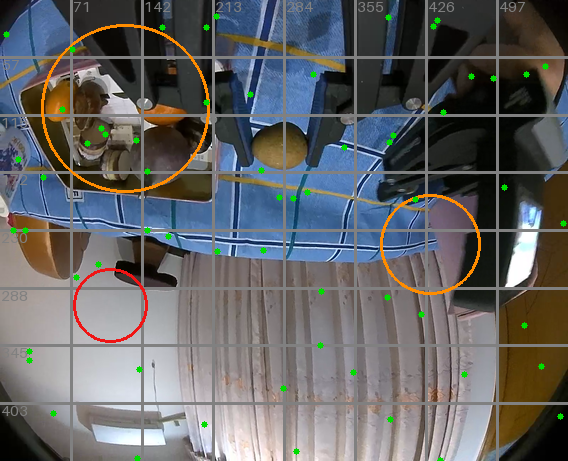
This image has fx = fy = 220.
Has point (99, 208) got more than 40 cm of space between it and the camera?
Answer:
no
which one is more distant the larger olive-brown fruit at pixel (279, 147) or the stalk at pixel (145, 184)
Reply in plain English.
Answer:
In this photo, of the larger olive-brown fruit at pixel (279, 147) and the stalk at pixel (145, 184), the more distant one is the stalk.
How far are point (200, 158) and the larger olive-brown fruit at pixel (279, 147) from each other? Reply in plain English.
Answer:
The real-world distance between point (200, 158) and the larger olive-brown fruit at pixel (279, 147) is approximately 14.8 cm.
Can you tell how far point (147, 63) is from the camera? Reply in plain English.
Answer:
Point (147, 63) appears at a camera distance of 4.5 cm.
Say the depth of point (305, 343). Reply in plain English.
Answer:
The distance between the lens and point (305, 343) is 107.2 cm.
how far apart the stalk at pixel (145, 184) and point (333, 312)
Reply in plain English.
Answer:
The straight-line distance between the stalk at pixel (145, 184) and point (333, 312) is 114.6 cm.
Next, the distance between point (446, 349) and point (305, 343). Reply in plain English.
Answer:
The distance separating point (446, 349) and point (305, 343) is roughly 75.7 cm.
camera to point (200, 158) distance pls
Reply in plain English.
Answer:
The depth of point (200, 158) is 21.7 cm.
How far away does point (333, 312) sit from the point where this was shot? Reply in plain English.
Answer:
Seen from the camera, point (333, 312) lies at a depth of 107.4 cm.
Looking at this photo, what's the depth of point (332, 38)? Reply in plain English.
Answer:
The range from the camera to point (332, 38) is 11.5 cm.
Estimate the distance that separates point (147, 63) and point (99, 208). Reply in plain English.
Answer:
Going straight from point (147, 63) to point (99, 208) covers 25.7 cm.
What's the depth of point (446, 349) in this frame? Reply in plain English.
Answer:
The range from the camera to point (446, 349) is 56.4 cm.
